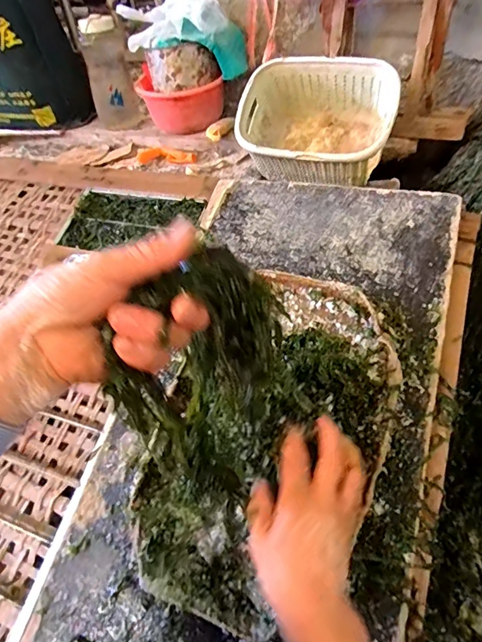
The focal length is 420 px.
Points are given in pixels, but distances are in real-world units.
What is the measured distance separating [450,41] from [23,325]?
858mm

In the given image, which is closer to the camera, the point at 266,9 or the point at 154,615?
the point at 154,615

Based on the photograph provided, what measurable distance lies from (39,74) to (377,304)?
87.2 cm

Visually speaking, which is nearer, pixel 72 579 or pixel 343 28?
pixel 72 579

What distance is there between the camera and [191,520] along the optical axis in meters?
0.426

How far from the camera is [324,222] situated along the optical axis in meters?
0.576

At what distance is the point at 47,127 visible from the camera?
954 millimetres

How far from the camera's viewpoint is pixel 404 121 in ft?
2.430

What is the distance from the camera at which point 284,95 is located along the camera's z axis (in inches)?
30.43

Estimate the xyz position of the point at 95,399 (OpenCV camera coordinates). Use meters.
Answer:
(-0.195, 0.106, 0.566)

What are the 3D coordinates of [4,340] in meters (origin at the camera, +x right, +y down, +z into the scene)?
(-0.127, 0.010, 0.225)

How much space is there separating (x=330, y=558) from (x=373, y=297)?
0.973 feet

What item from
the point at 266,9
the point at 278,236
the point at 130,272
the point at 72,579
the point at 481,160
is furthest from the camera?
the point at 266,9

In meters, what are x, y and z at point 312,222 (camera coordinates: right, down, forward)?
(0.098, -0.137, 0.582)

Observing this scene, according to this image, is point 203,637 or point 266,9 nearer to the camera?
point 203,637

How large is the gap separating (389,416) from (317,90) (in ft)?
1.930

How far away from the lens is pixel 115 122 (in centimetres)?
93.1

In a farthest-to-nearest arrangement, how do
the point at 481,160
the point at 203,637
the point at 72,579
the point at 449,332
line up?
the point at 481,160 → the point at 449,332 → the point at 72,579 → the point at 203,637

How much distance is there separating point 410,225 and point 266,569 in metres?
0.434

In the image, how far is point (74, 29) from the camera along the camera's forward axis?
3.181ft

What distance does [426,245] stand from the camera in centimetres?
52.6

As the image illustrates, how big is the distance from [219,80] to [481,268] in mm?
598

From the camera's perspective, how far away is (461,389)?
0.648 meters
